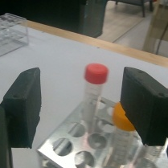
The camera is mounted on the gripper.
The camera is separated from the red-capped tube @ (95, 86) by 16.0 centimeters.
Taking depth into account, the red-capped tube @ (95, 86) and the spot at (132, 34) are 254.4 centimeters apart.
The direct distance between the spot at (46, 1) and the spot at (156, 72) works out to 129.6 centimeters.
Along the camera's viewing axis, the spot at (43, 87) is 33.9 centimeters out.
